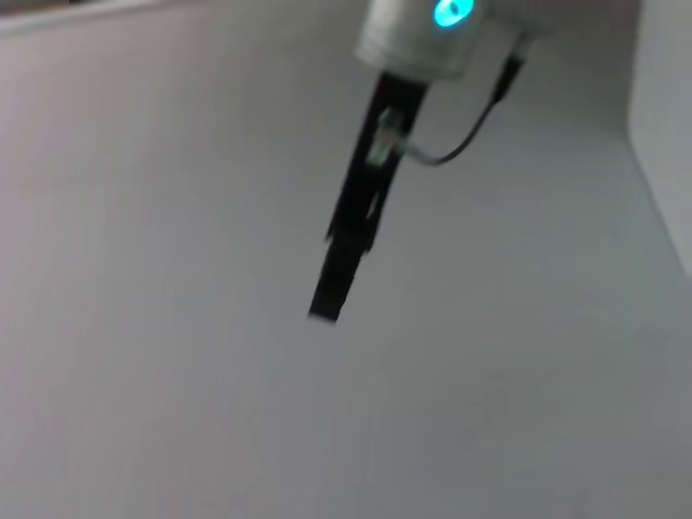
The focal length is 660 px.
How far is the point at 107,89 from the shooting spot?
0.91 m

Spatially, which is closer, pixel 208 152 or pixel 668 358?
pixel 668 358

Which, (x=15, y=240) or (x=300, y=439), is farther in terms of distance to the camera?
(x=15, y=240)

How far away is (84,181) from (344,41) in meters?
0.38

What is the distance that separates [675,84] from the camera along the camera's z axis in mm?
612

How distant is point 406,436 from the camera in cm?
54.7

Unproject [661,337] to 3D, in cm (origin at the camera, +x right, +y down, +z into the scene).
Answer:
(27.7, 6.5, 57.2)

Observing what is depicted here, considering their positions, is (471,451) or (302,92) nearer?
(471,451)

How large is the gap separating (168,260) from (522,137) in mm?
420

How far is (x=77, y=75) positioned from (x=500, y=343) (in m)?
0.71

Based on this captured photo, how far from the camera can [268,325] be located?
2.129ft

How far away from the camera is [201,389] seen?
61.8 cm

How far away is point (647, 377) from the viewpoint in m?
0.55

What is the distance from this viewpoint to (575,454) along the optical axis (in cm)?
51.3

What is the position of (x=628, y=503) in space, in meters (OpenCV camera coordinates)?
(0.208, 0.174, 0.479)

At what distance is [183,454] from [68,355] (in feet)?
0.58

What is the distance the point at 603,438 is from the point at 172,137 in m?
0.60

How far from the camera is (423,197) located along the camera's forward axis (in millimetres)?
721

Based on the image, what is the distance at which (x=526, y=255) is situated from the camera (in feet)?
2.16

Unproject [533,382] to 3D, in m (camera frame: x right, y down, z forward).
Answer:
(0.166, 0.102, 0.564)

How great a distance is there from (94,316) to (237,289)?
15.1 cm
